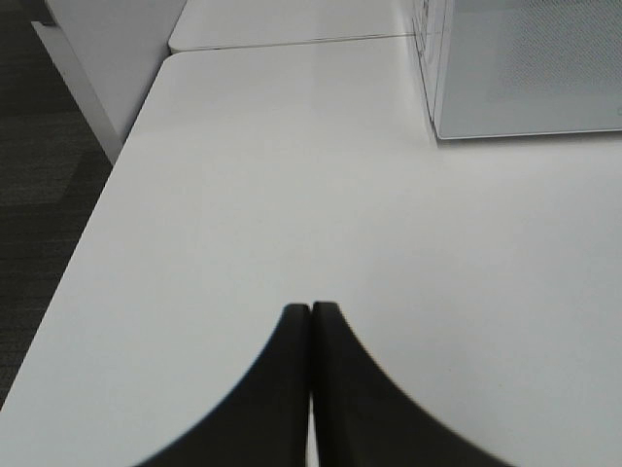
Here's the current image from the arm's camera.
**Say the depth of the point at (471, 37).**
about 16.5 inches

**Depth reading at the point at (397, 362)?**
about 14.6 inches

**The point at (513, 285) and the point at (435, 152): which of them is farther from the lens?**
the point at (435, 152)

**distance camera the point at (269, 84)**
about 25.3 inches

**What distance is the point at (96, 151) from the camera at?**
about 74.8 inches

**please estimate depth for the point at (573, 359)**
about 14.1 inches

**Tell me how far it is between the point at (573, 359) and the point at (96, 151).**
about 74.2 inches

